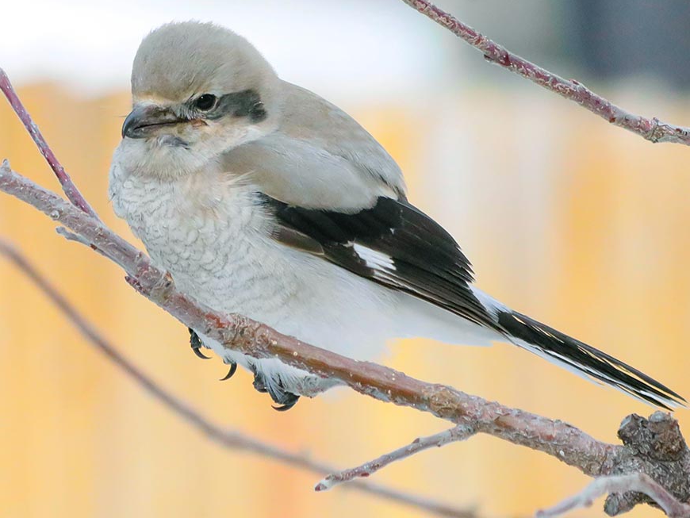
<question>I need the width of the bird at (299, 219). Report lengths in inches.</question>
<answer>Just about 3.7in.</answer>
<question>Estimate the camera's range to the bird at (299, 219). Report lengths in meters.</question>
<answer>That's 0.504m.</answer>
